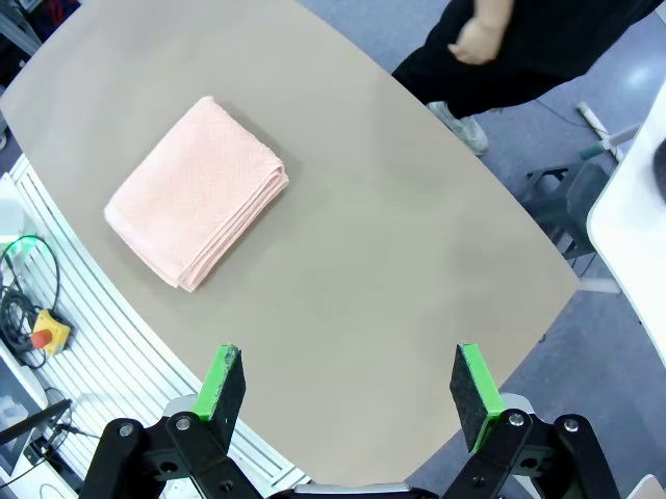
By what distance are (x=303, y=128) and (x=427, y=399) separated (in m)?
0.502

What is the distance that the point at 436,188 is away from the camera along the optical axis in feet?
1.994

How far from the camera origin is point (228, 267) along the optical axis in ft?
1.930

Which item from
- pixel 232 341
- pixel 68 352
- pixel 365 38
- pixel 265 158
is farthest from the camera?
pixel 365 38

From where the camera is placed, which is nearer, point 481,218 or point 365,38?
point 481,218

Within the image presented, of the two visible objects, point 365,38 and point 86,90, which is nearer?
point 86,90

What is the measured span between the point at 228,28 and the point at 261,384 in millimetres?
644

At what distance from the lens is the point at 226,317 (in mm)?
585

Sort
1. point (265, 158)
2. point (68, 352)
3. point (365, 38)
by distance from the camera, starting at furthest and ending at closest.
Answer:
point (365, 38)
point (68, 352)
point (265, 158)

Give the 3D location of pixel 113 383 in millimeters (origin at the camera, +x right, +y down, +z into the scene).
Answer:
(-495, 287, 710)

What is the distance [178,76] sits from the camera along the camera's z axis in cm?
59.5

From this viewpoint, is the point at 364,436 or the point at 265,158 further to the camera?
the point at 364,436

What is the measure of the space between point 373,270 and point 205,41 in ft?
1.720

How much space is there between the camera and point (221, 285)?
23.10 inches

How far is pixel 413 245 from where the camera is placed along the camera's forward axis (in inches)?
23.71

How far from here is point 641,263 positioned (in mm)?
627

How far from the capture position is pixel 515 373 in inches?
59.70

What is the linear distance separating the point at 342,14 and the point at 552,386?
2027 millimetres

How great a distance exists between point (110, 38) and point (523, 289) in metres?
0.950

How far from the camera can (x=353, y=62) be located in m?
0.611

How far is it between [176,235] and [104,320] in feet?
1.217

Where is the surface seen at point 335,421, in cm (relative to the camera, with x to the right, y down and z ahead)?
(0.1, 27.7, 58.6)

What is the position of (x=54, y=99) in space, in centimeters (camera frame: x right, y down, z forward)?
(-58.6, -32.6, 58.3)
